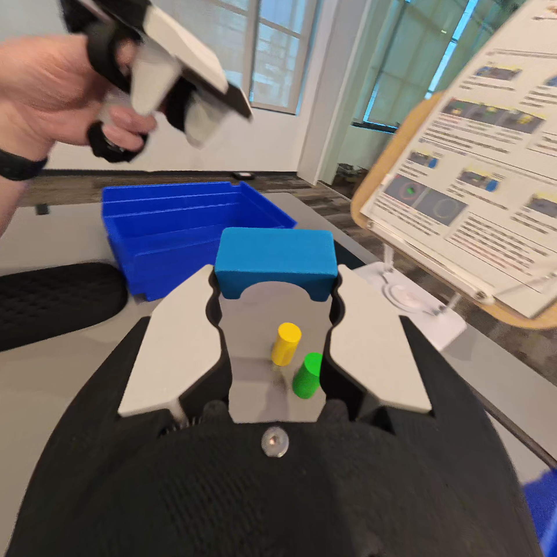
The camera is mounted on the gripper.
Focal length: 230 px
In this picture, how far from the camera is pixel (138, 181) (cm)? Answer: 232.6 cm
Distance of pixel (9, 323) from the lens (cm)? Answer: 28.2 cm
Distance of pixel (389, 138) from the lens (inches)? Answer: 169.5 in
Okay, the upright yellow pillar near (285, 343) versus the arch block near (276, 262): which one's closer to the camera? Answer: The arch block
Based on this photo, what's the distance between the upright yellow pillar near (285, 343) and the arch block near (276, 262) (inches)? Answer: 7.9 in
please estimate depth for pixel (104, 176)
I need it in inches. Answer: 89.8 in
